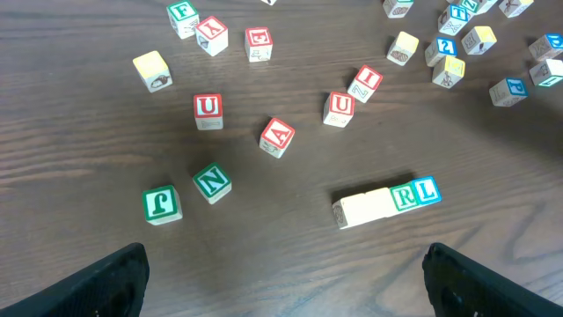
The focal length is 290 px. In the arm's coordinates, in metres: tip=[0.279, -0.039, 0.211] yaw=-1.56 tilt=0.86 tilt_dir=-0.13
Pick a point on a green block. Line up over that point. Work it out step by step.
Green block: pixel (212, 180)
Where the gripper would land: (247, 271)
Offset right in the image: about -0.041 m
Offset up in the image: about 0.084 m
Image right, in the arm's axes = (cos(yaw), sin(yaw)) = (cos(-1.56), sin(-1.56)) = (0.011, -1.000)
Image up, in the arm's axes = (-sin(yaw), cos(yaw)) = (1.000, 0.011)
Move = offset right * image right + offset up * image up = -0.041 * (0.011, -1.000) + 0.084 * (1.000, 0.011) = (0.084, 0.042) m
Goal = tip + move = (0.279, -0.039) + (0.084, 0.042) = (0.363, 0.003) m
Length of the move = sqrt(0.084^2 + 0.042^2) = 0.094 m
Lined up already (within 0.02 m)? 0.094 >= 0.02, so no
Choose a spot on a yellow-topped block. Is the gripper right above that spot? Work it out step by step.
Yellow-topped block: pixel (149, 62)
Where the gripper would land: (247, 271)
Offset right in the image: about -0.126 m
Offset up in the image: about 0.218 m
Image right, in the arm's axes = (cos(yaw), sin(yaw)) = (cos(-1.56), sin(-1.56)) = (0.011, -1.000)
Image up, in the arm's axes = (-sin(yaw), cos(yaw)) = (1.000, 0.011)
Move = offset right * image right + offset up * image up = -0.126 * (0.011, -1.000) + 0.218 * (1.000, 0.011) = (0.217, 0.128) m
Goal = tip + move = (0.279, -0.039) + (0.217, 0.128) = (0.496, 0.089) m
Length of the move = sqrt(0.217^2 + 0.128^2) = 0.252 m
Lined up (within 0.02 m)? 0.252 >= 0.02, so no
